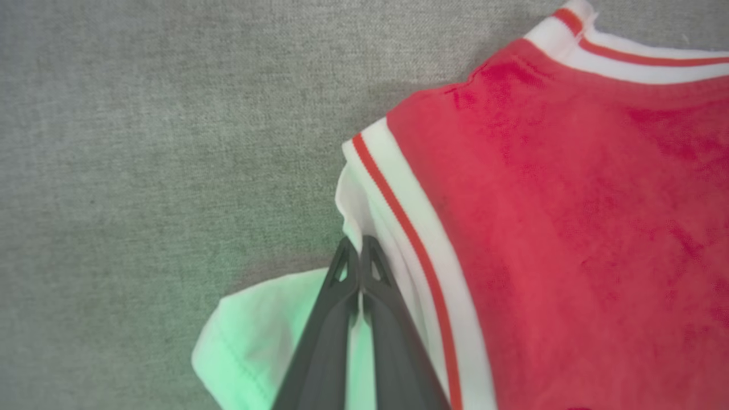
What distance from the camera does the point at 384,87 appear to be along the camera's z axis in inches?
4.45

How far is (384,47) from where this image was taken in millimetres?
113

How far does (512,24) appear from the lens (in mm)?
115

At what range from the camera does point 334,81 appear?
0.112 meters

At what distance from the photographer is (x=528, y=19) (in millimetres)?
116

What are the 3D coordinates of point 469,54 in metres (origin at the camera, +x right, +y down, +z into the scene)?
(0.044, -0.059, 0.115)

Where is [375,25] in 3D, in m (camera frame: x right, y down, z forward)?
(0.005, -0.070, 0.112)

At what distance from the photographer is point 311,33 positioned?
11.1 cm

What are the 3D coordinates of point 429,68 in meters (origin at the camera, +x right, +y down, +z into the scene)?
(0.027, -0.053, 0.114)

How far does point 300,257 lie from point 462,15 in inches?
4.71

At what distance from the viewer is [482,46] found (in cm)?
11.5

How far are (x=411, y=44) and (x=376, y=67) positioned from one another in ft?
0.057

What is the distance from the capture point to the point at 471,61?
0.377ft

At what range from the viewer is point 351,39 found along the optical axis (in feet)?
0.367
